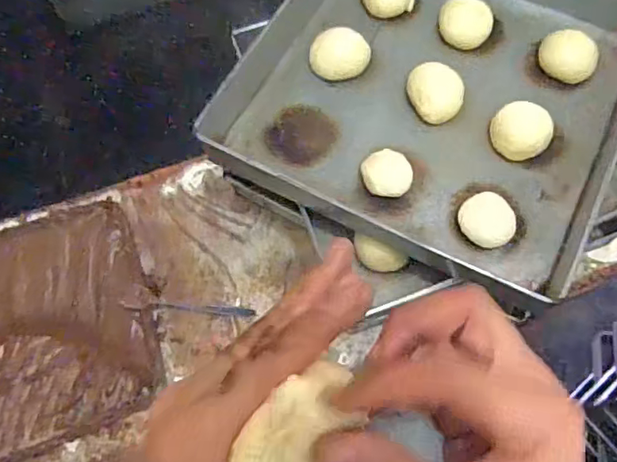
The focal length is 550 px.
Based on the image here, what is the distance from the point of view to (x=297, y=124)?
26.10 inches

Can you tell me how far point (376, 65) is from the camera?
2.302 ft

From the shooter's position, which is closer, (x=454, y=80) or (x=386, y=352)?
(x=386, y=352)

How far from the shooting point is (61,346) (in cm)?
74.2

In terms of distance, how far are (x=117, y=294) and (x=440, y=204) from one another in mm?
438

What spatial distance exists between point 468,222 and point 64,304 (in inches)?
20.67

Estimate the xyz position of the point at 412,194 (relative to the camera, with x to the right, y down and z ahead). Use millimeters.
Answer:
(117, -41, 607)

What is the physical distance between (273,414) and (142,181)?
26.90 inches

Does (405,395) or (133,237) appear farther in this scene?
(133,237)

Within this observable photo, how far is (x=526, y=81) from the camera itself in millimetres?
667

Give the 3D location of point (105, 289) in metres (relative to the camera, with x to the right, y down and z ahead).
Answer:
(-0.261, 0.075, 0.742)

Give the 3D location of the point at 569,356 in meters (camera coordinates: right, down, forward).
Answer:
(0.716, 0.342, 1.469)

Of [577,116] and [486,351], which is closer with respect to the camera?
[486,351]

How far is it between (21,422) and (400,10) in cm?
71.4

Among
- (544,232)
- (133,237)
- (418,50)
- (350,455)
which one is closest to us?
(350,455)

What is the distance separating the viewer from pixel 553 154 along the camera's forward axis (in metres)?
0.615

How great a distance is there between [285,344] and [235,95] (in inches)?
18.19

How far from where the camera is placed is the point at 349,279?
24.4cm

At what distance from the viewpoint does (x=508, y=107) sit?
2.002ft

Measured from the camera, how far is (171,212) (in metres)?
0.819

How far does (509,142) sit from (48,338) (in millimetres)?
626

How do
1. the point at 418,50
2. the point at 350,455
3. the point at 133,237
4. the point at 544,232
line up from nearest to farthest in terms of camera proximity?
the point at 350,455 < the point at 544,232 < the point at 418,50 < the point at 133,237

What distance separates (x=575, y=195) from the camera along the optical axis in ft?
1.928
